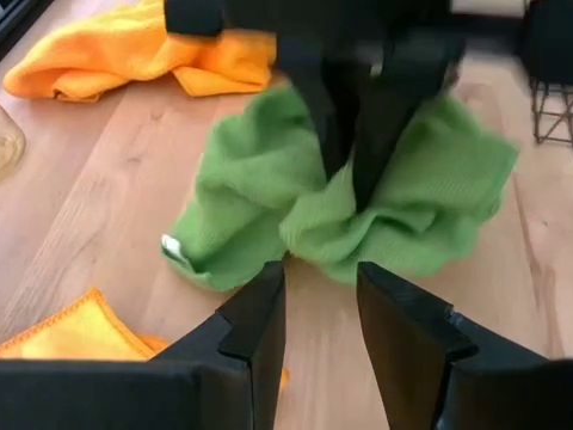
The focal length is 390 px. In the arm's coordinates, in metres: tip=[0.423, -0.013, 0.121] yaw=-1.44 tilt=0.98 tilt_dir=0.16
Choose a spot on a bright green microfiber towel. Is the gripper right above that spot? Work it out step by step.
Bright green microfiber towel: pixel (266, 209)
Where the gripper would land: (316, 388)
Error right in the picture: about -0.023 m
Error up in the picture: about 0.076 m
Picture right, in the arm's axes = (cos(yaw), sin(yaw)) = (cos(-1.44), sin(-1.44)) = (0.130, -0.991)
Picture up, in the arm's axes = (-sin(yaw), cos(yaw)) = (0.991, 0.130)
Move = error right * picture right + error up * picture up = -0.023 * (0.130, -0.991) + 0.076 * (0.991, 0.130) = (0.072, 0.033) m
Target = tip + move = (0.423, -0.013) + (0.072, 0.033) = (0.495, 0.020) m
Distance to move = sqrt(0.072^2 + 0.033^2) = 0.079 m
Lined up (within 0.02 m)? 0.079 >= 0.02, so no
